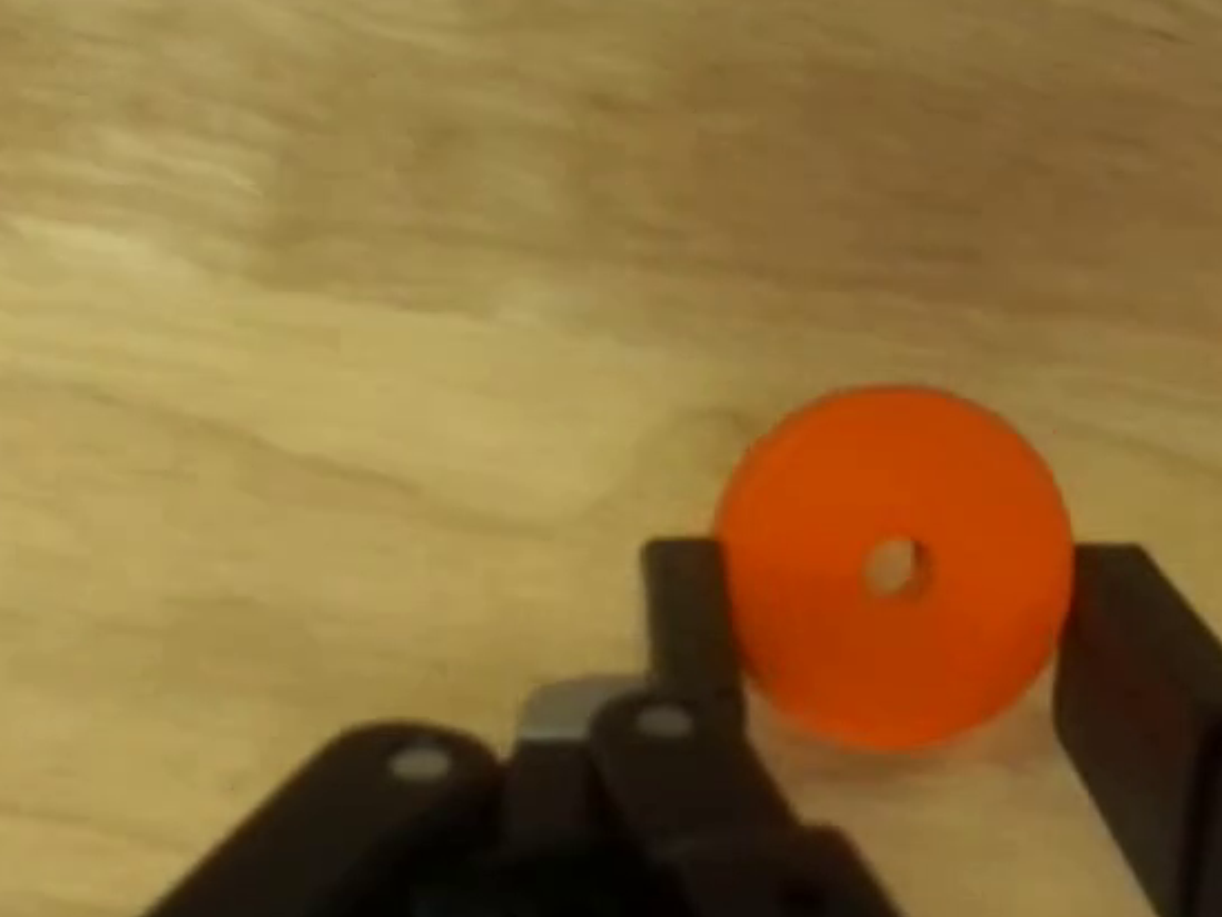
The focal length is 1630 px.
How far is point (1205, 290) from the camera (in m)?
0.203
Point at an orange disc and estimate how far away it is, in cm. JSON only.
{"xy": [891, 504], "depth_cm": 16.0}
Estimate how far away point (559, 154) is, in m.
0.195
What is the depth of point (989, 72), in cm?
19.9
